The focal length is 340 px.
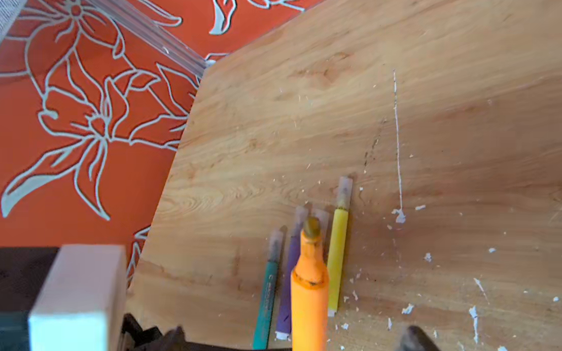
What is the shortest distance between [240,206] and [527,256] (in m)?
0.369

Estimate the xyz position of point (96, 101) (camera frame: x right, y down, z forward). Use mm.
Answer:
(-384, -147, 719)

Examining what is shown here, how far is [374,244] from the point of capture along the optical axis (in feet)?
1.107

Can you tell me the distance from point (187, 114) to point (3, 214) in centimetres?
40.3

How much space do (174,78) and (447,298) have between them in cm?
76.2

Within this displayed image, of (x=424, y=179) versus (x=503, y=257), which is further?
(x=424, y=179)

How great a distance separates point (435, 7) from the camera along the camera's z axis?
38.5 centimetres

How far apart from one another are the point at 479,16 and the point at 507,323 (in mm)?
276

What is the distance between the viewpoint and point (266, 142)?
0.539m

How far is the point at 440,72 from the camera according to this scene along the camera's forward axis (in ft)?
1.148

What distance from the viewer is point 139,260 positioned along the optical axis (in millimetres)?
707

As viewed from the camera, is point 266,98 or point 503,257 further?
point 266,98

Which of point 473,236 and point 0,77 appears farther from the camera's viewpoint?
point 0,77

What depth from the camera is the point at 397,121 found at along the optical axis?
36.9 cm

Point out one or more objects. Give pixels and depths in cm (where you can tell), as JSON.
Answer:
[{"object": "green pen", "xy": [266, 303], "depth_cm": 40.1}, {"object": "yellow pen", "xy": [337, 261]}, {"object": "frosted cap", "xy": [344, 190], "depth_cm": 37.6}]

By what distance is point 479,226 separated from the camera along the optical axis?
27.4 cm

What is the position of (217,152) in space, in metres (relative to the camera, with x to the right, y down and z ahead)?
(-0.119, -0.043, 0.642)

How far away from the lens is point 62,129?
0.674 meters
